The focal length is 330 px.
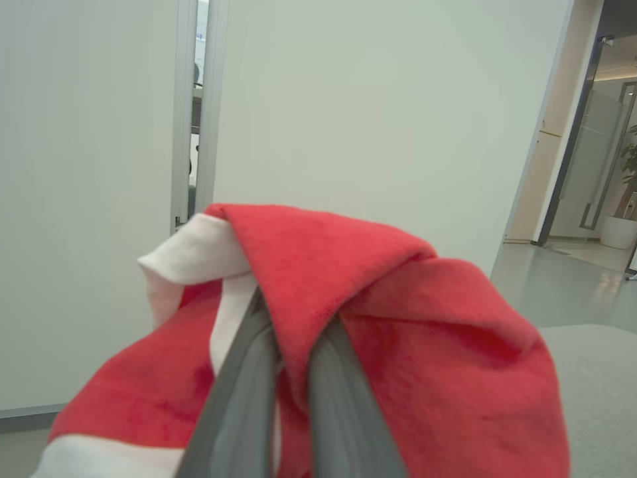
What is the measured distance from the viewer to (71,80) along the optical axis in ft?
1.656

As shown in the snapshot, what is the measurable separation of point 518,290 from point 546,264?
1032 millimetres

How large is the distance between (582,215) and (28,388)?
469.1cm

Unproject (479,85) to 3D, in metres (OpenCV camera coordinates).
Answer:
(0.422, -0.404, 0.900)

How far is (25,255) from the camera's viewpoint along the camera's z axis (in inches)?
21.14

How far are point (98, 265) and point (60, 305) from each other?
108 mm

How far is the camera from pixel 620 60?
3365mm

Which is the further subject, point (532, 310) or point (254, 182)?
point (532, 310)

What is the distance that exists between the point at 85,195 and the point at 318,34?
56.5 cm

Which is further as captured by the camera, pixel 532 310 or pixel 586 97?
pixel 586 97

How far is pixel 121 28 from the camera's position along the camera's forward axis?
1.699 ft

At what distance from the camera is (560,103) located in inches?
124.69

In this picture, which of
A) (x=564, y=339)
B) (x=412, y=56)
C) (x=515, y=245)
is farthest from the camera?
(x=515, y=245)

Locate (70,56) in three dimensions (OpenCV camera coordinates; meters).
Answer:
(-0.418, -0.311, 0.494)

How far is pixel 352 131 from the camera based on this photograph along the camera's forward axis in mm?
770

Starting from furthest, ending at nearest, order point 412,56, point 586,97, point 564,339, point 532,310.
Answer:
1. point 586,97
2. point 532,310
3. point 412,56
4. point 564,339

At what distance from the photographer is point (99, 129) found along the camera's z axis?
54.4 cm

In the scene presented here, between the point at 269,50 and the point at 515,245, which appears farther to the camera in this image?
the point at 515,245

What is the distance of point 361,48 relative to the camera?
722 mm

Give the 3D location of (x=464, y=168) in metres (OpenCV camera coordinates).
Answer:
(0.404, -0.197, 0.959)

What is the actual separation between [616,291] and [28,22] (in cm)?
355.6

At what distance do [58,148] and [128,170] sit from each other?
121mm

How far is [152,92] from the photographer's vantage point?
568 millimetres
